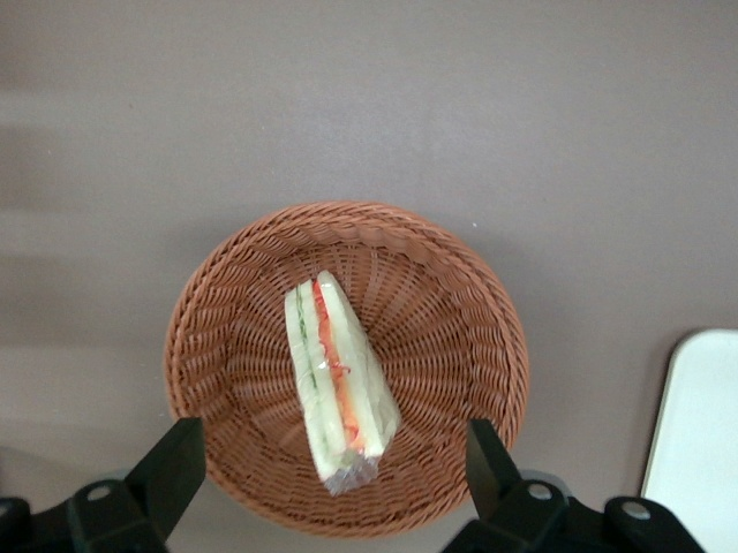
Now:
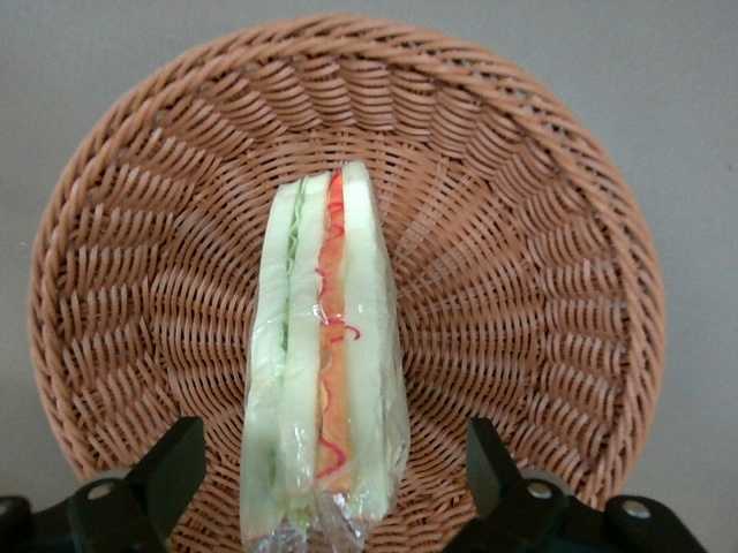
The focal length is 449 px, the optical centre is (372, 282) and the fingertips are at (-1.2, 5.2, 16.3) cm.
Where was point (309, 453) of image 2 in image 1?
[340, 434]
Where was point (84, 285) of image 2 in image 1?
[193, 381]
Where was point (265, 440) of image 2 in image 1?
[319, 434]
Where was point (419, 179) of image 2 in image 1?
[362, 264]
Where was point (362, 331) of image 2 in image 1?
[351, 368]
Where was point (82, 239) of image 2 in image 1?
[186, 356]
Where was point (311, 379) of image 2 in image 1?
[332, 399]
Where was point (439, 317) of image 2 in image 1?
[399, 339]
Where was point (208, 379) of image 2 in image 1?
[276, 413]
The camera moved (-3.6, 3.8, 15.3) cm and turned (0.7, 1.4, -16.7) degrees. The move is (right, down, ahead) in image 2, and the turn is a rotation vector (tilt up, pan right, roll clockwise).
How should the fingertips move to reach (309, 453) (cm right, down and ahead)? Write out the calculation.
Same point in image 1: (340, 434)
Lens distortion: small
Without the rotation = (340, 434) rotated by (-0.7, -1.4, 16.7) degrees = (285, 423)
Parallax in y = 423 - 453 = -30 px
Pixels from centre = 423 - 282 = 141 px
Depth = (focal length · move down - pixels from centre · move ahead) / parallax = (449 · 3.8 - 141 · 15.3) / (-30) = (1706.2 - 2157.3) / (-30) = -451.1 / (-30) = 15.0 cm
Right of the camera = (x - centre x) · depth / focal length = (309 - 372) · 15.0 / 449 = -2.1 cm
Down from the camera = (y - centre y) · depth / focal length = (453 - 282) · 15.0 / 449 = 5.7 cm
From the fingertips = (right, down, depth) - fingertips = (-2.1, 5.7, 15.0) - (-1.2, 5.2, 16.3) = (-0.9, 0.5, -1.3) cm
Is that point where the fingertips would close? yes
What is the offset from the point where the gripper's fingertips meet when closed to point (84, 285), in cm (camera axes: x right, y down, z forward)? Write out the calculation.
Same point in image 1: (193, 381)
Lens distortion: small
Without the rotation = (193, 381) rotated by (-0.7, -1.4, 16.7) degrees = (158, 330)
Parallax in x = 158 - 84 = 74 px
Pixels from centre = 158 - 372 = -214 px
Depth = (focal length · move right - pixels from centre · move ahead) / parallax = (449 · (-3.6) - (-214) · 15.3) / 74 = (-1616.4 - (-3274.2)) / 74 = 1657.8 / 74 = 22.4 cm
Right of the camera = (x - centre x) · depth / focal length = (84 - 372) · 22.4 / 449 = -14.4 cm
Down from the camera = (y - centre y) · depth / focal length = (285 - 282) · 22.4 / 449 = 0.1 cm
From the fingertips = (right, down, depth) - fingertips = (-14.4, 0.1, 22.4) - (-1.2, 5.2, 16.3) = (-13.2, -5.1, 6.1) cm
Is that point where the fingertips would close? no
